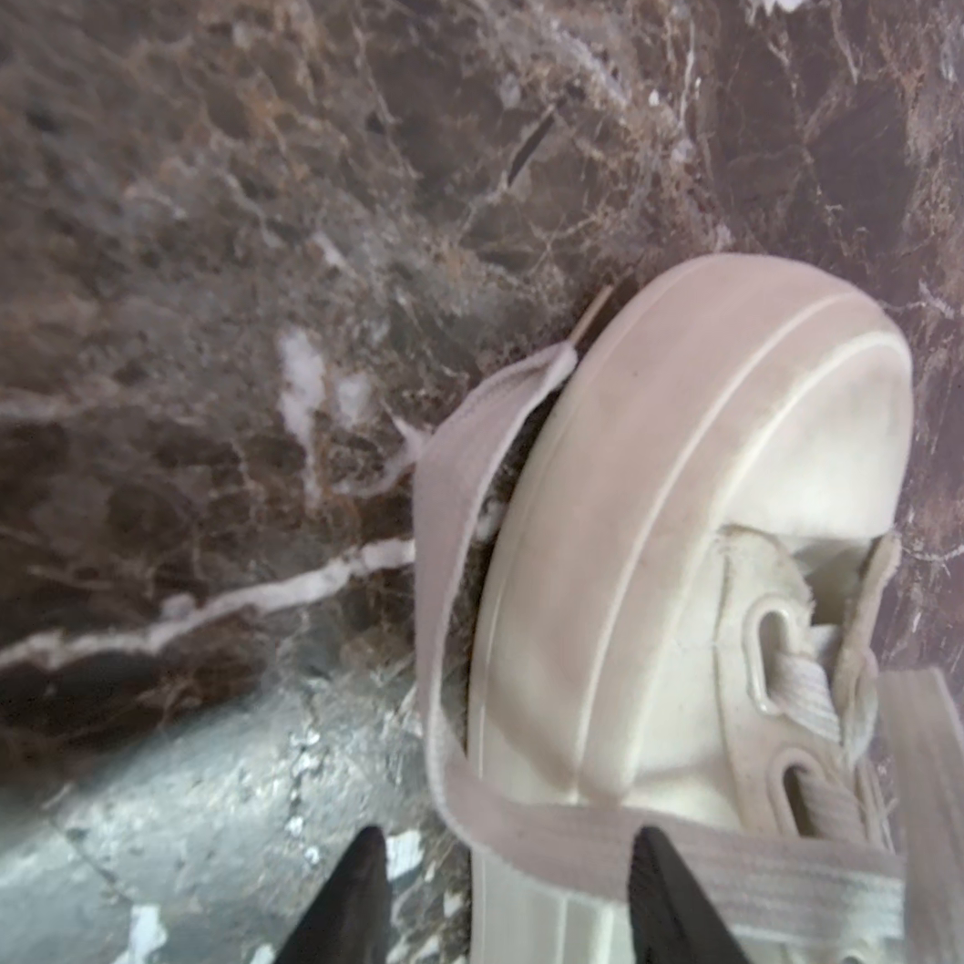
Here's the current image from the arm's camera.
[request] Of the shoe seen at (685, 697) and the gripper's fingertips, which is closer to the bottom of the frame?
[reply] The gripper's fingertips are nearer the bottom of the frame than the shoe seen at (685, 697).
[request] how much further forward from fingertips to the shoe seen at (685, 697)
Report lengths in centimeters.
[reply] 2.7 centimeters from the fingertips.
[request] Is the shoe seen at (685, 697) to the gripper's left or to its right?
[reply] The shoe seen at (685, 697)? right.
